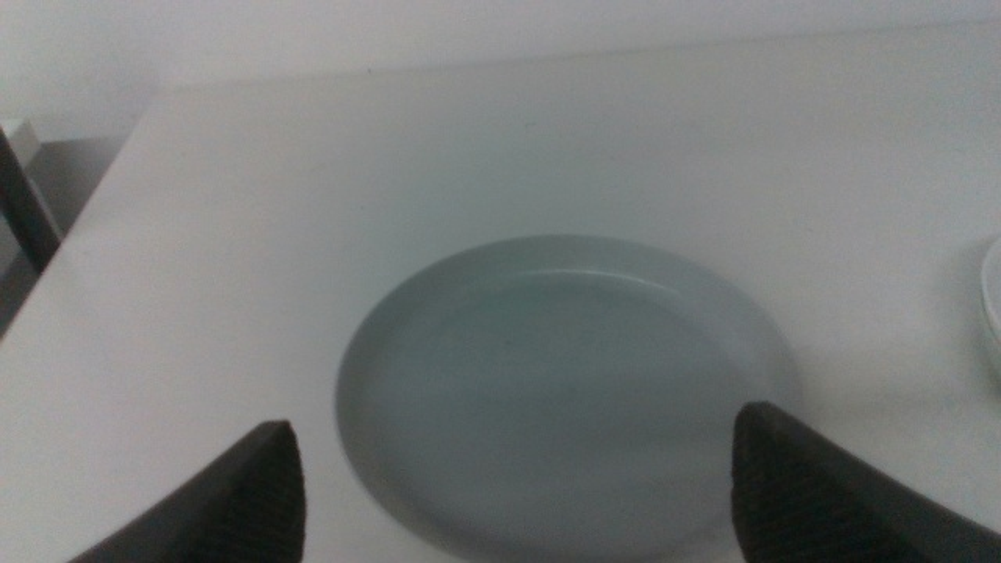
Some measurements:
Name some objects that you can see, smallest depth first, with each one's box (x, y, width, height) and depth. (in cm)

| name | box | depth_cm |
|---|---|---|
| gray plate | [336, 236, 460, 325] | 30.2 |
| white bowl | [981, 239, 20, 135] | 34.8 |

